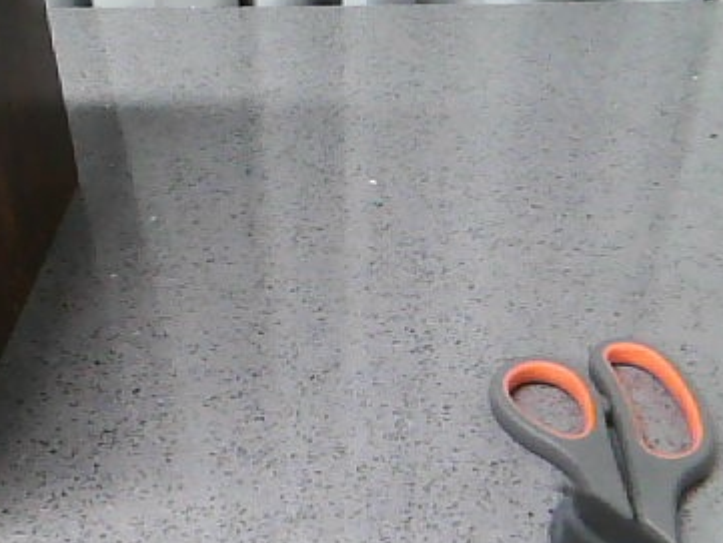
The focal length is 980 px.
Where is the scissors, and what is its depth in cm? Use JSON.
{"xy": [609, 457], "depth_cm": 34.7}
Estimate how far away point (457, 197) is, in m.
0.504
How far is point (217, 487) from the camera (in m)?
0.358
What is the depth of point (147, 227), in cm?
49.5
